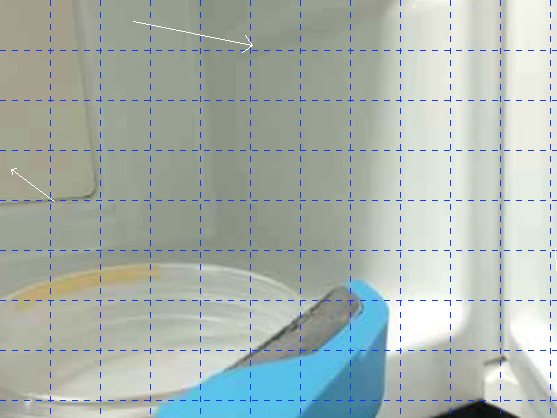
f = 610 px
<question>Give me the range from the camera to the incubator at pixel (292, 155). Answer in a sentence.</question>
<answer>It's roughly 35.8 cm from the lens.</answer>
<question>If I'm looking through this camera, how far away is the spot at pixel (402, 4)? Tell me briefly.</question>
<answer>About 24.9 cm from the camera.</answer>
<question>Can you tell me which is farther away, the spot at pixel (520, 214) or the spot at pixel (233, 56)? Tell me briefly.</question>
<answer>Farther: the spot at pixel (233, 56)</answer>
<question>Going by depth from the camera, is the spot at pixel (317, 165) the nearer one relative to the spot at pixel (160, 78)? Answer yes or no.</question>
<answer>Yes</answer>
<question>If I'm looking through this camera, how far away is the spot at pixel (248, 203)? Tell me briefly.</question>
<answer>Roughly 42.1 cm.</answer>
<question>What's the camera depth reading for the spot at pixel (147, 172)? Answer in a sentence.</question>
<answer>It's roughly 44.8 cm from the lens.</answer>
